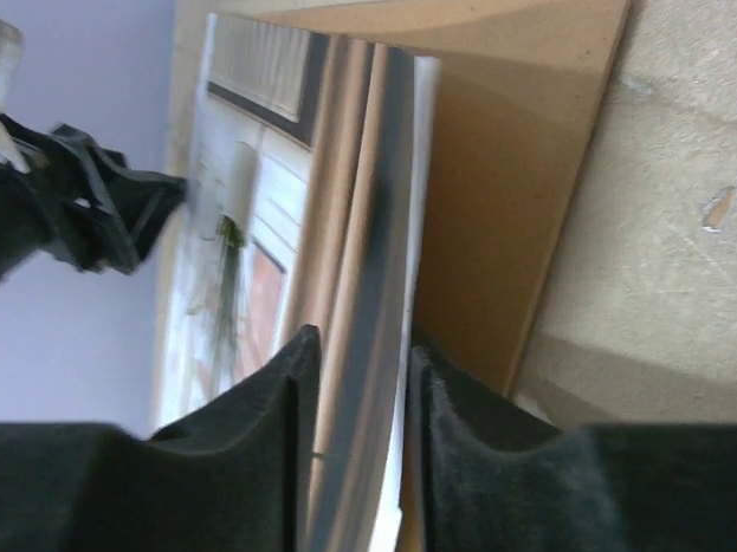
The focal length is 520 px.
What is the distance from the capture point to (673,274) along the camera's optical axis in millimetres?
108

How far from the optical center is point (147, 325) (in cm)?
51.5

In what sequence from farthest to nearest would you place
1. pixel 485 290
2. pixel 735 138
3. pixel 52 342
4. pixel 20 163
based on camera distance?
pixel 52 342, pixel 20 163, pixel 485 290, pixel 735 138

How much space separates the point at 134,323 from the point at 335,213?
38.6 centimetres

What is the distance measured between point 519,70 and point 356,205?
0.229 feet

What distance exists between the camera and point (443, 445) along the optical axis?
0.067m

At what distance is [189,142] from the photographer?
14.92 inches

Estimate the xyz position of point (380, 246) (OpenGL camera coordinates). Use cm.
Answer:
(0.4, 1.0, -16.9)

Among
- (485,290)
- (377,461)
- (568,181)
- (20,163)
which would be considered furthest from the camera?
(20,163)

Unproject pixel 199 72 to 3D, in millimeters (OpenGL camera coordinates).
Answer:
(-118, 142, -358)

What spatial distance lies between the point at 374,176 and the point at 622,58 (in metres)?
0.080

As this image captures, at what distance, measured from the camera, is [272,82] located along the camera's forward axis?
0.824ft

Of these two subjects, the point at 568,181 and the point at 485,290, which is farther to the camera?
the point at 485,290

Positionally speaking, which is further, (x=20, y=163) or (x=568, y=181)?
(x=20, y=163)

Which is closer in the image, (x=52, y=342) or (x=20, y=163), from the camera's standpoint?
(x=20, y=163)

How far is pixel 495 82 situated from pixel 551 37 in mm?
20

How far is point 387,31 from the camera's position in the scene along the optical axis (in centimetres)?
18.5

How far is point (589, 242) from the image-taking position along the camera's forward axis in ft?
0.405

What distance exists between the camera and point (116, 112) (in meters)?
0.447

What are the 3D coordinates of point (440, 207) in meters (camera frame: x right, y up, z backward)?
(0.023, 0.022, -0.164)

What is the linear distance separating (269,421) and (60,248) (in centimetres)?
28.2

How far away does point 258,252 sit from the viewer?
0.269 m
